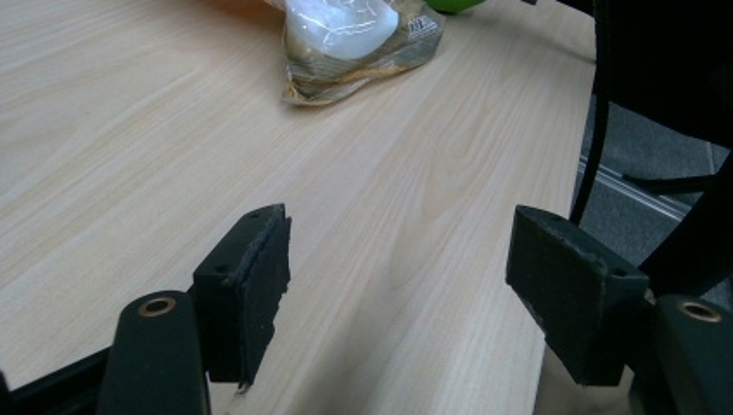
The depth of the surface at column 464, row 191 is 20 centimetres.
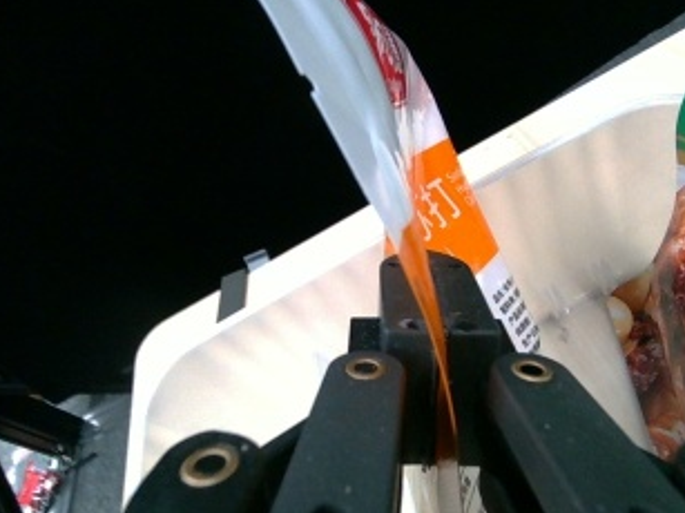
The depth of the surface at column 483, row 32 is 84 centimetres.
